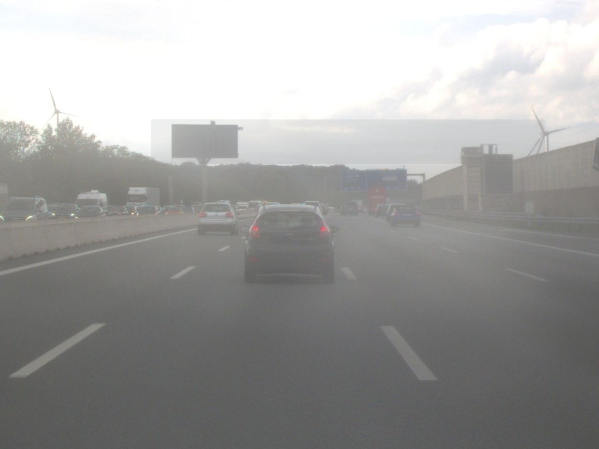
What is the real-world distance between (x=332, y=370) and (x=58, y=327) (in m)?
5.63

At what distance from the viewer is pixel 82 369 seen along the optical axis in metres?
14.6

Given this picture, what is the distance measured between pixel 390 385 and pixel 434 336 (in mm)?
4933

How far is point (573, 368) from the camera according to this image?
1506cm

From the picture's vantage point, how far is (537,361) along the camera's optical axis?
15.6 metres

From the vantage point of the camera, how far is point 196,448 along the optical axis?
10037 mm

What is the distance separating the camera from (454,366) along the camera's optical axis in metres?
15.0

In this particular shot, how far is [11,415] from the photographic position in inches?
446

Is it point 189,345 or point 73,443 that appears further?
point 189,345

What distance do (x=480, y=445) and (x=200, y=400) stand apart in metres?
2.88

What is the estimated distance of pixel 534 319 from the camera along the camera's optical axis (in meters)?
20.9

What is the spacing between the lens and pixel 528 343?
17509mm

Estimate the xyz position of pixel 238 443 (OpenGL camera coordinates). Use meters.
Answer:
(-0.38, -1.35, -10.20)

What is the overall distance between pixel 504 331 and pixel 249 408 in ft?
25.1

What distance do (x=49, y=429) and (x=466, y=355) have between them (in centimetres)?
627

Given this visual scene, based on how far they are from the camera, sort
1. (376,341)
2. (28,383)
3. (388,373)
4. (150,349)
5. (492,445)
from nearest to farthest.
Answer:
(492,445), (28,383), (388,373), (150,349), (376,341)

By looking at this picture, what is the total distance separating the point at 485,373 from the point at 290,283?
14.5 m

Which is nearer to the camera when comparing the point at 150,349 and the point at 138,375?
the point at 138,375

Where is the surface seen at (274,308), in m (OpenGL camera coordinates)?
(-0.35, -1.15, -22.60)

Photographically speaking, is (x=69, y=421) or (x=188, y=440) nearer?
(x=188, y=440)

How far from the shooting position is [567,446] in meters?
10.2

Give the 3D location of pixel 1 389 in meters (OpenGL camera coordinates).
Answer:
(-2.35, -1.30, -12.96)

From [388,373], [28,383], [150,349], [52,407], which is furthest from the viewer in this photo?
[150,349]
